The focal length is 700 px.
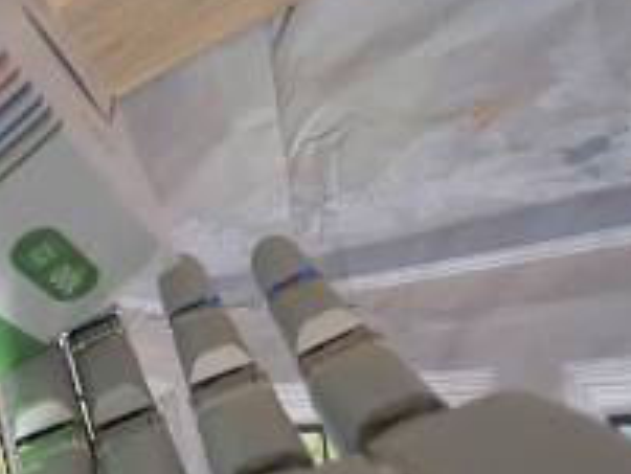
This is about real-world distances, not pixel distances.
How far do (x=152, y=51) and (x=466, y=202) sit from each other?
0.821ft

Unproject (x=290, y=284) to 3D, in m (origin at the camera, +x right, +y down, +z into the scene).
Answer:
(-0.006, 0.009, 0.150)

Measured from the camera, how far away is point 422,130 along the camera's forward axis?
524mm

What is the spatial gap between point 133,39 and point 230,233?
15.8 centimetres

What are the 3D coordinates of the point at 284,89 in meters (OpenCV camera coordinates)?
(-0.029, -0.101, 0.569)

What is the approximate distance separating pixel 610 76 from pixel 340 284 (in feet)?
0.598

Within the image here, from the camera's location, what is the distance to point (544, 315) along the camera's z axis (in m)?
0.486

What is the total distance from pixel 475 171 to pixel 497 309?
8.0 cm

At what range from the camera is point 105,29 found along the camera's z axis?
0.500 meters

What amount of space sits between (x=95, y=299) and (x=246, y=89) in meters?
0.460

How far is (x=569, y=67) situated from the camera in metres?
0.492

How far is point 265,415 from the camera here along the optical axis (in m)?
0.127

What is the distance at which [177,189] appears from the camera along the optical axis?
60.4cm

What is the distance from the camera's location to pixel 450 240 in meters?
0.512

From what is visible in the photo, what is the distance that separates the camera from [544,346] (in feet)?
1.593

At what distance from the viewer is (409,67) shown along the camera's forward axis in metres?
0.530

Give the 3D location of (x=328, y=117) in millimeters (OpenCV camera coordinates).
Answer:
(2, -77, 554)
